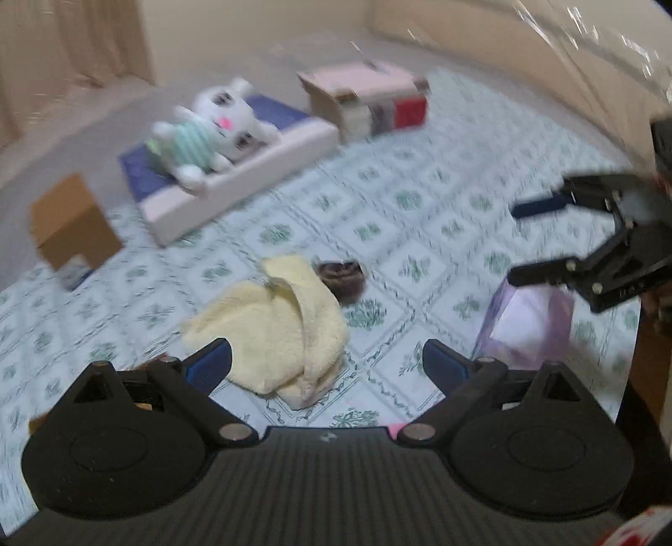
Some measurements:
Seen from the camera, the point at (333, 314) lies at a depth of 283 millimeters.
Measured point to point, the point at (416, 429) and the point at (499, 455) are 20 millimeters apart.
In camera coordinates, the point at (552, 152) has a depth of 642 millimeters.
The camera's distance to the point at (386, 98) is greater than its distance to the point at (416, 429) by 501 millimeters.
